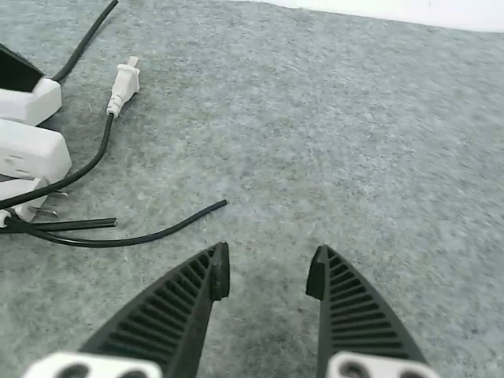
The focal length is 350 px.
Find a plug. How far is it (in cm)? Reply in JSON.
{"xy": [125, 79], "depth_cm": 26.1}
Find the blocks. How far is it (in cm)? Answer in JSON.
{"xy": [32, 149], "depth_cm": 19.7}
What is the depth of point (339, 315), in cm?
9.5
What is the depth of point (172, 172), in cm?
23.2
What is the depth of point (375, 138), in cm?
27.5
